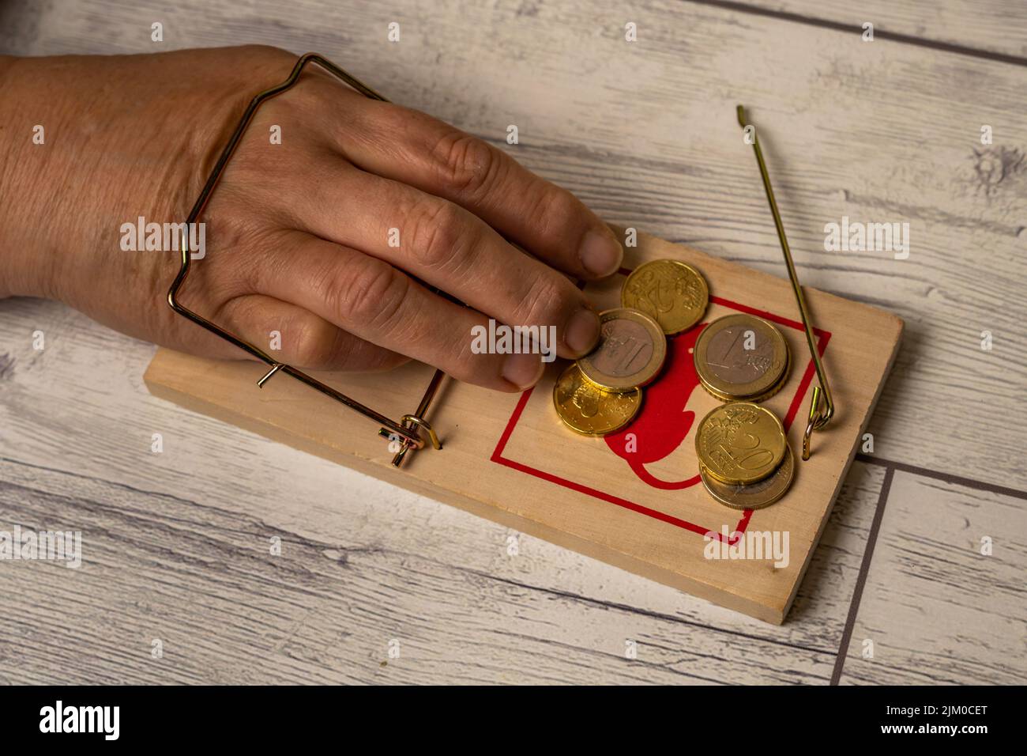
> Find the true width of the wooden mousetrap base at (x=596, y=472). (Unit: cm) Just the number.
8.0
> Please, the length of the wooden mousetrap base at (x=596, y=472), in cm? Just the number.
17.6
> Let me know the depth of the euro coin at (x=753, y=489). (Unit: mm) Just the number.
362
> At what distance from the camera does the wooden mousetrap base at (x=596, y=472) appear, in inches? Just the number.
14.6
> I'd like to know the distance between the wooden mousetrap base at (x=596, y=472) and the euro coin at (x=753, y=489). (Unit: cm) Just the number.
3.8
